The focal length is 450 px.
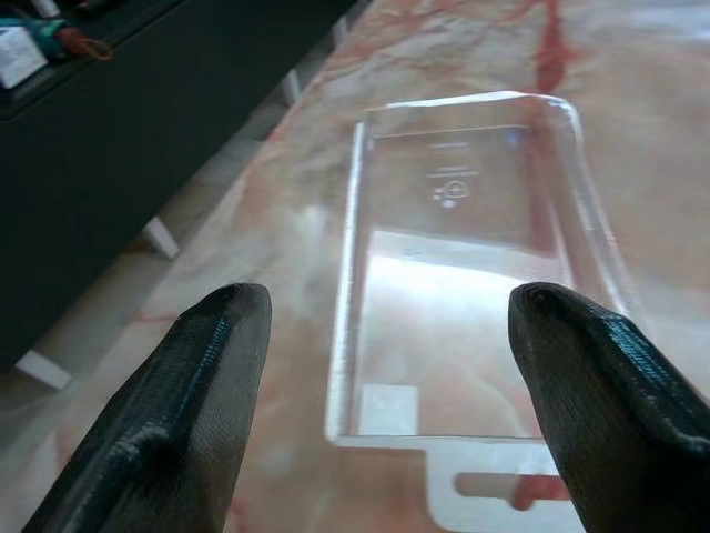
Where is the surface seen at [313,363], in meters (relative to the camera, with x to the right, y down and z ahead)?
(-0.017, 0.036, 0.164)

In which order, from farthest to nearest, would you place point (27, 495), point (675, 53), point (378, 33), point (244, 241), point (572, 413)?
point (378, 33)
point (675, 53)
point (244, 241)
point (27, 495)
point (572, 413)

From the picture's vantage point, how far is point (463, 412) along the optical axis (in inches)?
5.70

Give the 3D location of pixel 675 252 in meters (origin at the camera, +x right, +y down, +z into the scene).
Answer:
(0.121, -0.005, 0.170)

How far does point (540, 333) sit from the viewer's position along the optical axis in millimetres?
87

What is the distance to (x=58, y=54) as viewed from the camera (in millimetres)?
701

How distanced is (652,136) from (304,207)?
0.17m

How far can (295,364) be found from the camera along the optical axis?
0.542 ft

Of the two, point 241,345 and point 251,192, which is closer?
point 241,345

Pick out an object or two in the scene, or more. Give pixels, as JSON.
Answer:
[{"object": "clear colourless plastic tray", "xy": [466, 255]}]

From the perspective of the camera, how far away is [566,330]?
7.8cm

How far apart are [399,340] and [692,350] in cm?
9.7

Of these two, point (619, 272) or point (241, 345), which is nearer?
point (241, 345)

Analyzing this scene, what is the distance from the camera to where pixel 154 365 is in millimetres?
66

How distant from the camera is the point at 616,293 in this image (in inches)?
6.38

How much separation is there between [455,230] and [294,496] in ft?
0.39

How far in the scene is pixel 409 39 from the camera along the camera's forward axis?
306 mm
